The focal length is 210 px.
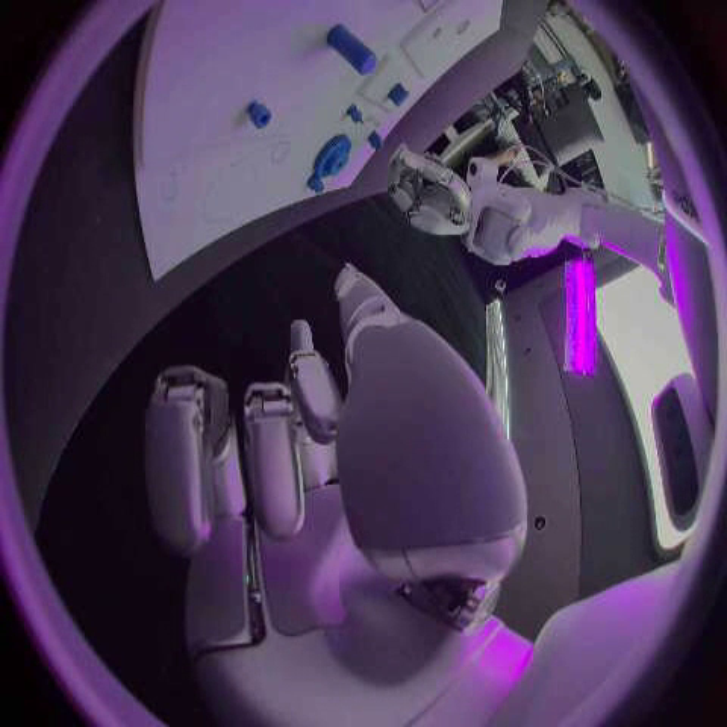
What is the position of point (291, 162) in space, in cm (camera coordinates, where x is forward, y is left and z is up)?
(19.0, 7.9, 19.0)

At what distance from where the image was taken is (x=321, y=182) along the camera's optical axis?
259 mm

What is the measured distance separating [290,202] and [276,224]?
60 mm

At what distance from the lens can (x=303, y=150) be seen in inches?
7.35

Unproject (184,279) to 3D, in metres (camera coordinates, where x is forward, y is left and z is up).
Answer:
(0.197, 0.223, 0.086)

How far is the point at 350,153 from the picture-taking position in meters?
0.268

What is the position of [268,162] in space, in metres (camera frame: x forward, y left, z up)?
(0.162, 0.093, 0.168)

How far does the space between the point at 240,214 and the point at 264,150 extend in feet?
0.237

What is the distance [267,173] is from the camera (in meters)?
0.174

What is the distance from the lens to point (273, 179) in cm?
19.1

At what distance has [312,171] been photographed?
9.51 inches

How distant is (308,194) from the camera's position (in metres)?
0.289

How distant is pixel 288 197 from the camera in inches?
9.89

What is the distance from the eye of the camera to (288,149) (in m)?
0.166

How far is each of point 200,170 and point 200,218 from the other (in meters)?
0.050
